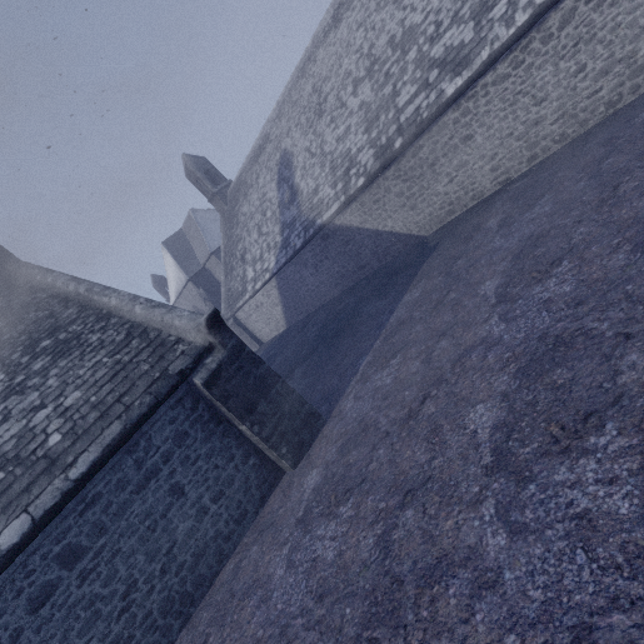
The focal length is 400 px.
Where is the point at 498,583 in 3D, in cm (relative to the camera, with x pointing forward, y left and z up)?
(326, -140, -208)

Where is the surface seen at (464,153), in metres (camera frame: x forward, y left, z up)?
(11.73, -4.12, 4.92)

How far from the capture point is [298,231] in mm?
18191

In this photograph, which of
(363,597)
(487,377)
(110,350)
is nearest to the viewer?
(363,597)

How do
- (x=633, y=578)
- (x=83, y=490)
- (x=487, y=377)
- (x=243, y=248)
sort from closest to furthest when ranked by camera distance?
(x=633, y=578) → (x=487, y=377) → (x=83, y=490) → (x=243, y=248)

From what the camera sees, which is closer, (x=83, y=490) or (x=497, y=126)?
(x=83, y=490)

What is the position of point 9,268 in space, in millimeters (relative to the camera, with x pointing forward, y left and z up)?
(11233, 9040, 1560)

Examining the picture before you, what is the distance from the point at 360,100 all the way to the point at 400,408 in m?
12.3

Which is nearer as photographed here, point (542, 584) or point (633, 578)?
point (633, 578)

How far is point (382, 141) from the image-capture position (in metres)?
13.2

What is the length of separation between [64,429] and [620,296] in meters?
8.48

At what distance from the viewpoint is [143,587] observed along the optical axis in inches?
248

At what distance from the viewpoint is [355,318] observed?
1311 centimetres

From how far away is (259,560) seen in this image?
6.23 metres

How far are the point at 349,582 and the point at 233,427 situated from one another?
3941 mm

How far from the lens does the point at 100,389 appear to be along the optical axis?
7.40 m

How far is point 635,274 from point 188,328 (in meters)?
7.12

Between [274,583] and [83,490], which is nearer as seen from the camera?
[274,583]

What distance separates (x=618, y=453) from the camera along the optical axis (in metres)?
3.34

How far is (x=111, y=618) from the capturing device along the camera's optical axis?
236 inches

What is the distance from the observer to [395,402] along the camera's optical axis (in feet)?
22.3

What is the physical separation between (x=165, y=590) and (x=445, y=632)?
5.07 meters

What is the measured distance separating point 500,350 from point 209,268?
32.8 m
